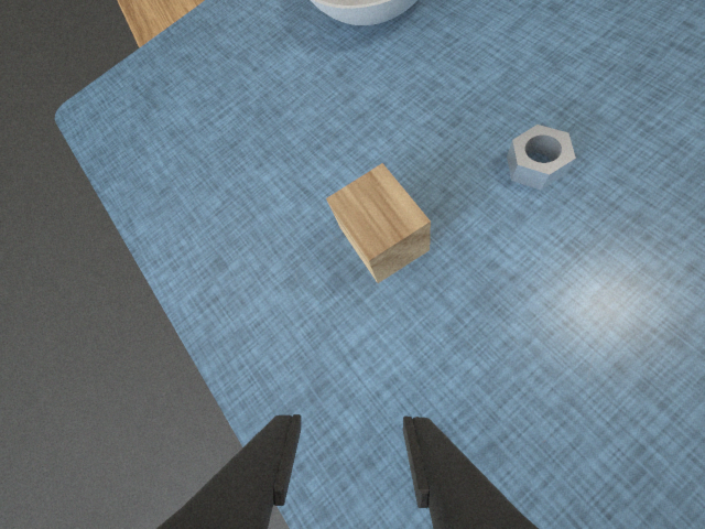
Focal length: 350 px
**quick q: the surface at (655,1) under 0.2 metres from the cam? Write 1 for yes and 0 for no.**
0

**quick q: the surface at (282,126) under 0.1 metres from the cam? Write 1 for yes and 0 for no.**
0

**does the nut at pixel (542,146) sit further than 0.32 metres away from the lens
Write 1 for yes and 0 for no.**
0

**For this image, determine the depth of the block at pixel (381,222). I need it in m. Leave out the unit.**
0.192

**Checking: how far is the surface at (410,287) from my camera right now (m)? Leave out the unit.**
0.217

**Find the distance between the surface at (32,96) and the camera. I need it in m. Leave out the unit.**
1.938

